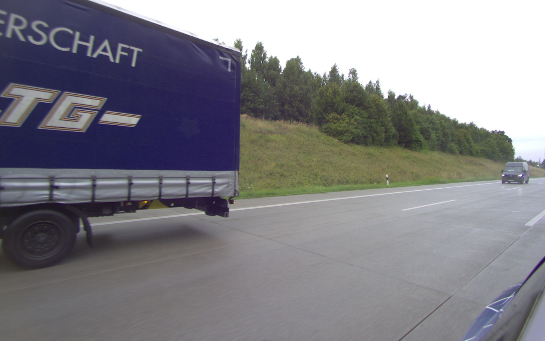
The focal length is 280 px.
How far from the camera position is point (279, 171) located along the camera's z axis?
22140 mm

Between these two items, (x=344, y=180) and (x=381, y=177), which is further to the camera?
(x=381, y=177)

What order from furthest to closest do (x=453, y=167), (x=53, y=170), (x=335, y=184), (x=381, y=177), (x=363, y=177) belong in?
(x=453, y=167)
(x=381, y=177)
(x=363, y=177)
(x=335, y=184)
(x=53, y=170)

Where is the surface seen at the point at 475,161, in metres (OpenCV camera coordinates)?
(53.75, -1.53, 73.29)

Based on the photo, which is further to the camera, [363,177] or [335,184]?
[363,177]

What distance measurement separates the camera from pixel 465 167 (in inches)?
2169

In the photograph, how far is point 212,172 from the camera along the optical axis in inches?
230

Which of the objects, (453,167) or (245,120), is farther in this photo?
(453,167)

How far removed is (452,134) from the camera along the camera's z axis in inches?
3011

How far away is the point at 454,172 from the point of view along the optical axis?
4602cm

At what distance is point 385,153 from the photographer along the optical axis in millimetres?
41260

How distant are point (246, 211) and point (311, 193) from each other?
299 inches

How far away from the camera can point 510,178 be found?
33.6 meters

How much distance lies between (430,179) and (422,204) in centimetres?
2216

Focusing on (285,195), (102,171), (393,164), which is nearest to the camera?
(102,171)

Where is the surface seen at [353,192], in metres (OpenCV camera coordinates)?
(5.32, 1.50, 17.65)

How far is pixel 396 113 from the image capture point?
178ft

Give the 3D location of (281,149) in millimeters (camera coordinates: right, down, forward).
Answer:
(1213, -1679, 27698)

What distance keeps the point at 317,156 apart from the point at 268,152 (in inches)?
249

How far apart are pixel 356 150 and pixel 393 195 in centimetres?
2184

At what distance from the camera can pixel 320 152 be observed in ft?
102

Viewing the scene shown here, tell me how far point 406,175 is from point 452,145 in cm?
5235

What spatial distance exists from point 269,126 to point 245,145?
812 cm
